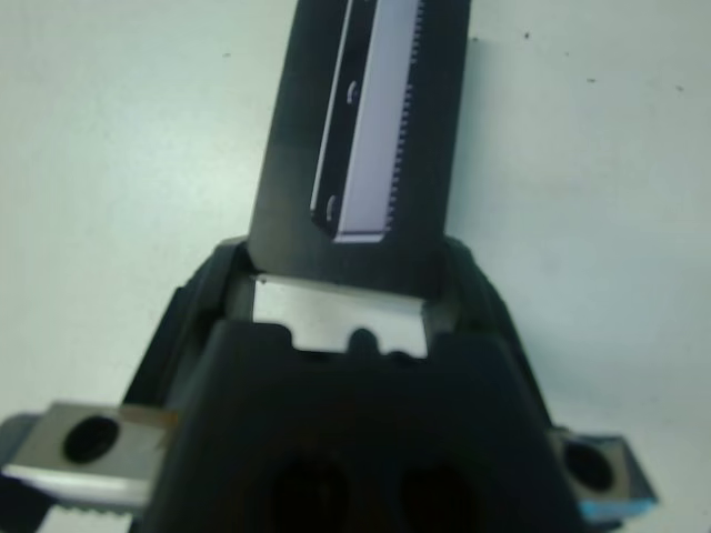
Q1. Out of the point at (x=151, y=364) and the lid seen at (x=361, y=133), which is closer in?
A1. The point at (x=151, y=364).

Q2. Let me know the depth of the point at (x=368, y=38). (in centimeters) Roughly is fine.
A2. Its depth is about 11 cm.

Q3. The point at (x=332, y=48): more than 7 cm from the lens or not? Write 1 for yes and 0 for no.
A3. 1

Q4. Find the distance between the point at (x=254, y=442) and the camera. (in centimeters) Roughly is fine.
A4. The camera is 4 cm from the point at (x=254, y=442).

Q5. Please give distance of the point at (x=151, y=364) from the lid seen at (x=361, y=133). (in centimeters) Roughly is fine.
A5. Approximately 8 cm.

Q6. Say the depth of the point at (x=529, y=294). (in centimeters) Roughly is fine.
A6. 13 cm.

